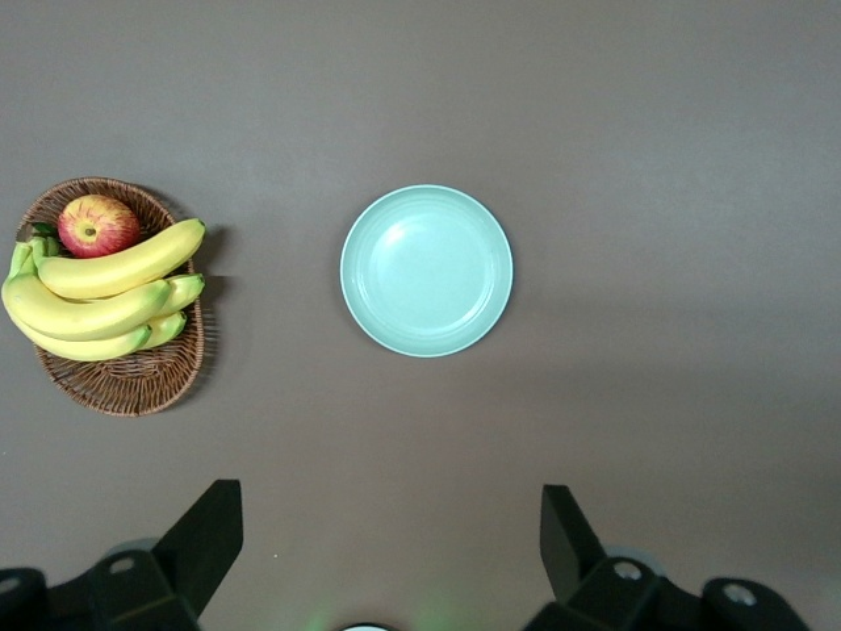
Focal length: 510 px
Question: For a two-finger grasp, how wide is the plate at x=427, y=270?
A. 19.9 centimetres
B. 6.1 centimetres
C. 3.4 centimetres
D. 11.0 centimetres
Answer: A

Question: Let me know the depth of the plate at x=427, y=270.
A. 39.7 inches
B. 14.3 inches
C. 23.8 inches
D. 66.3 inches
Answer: C

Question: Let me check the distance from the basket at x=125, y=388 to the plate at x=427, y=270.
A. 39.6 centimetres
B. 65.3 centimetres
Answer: A

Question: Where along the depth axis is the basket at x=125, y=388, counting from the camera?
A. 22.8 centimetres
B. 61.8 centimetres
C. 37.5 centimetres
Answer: B

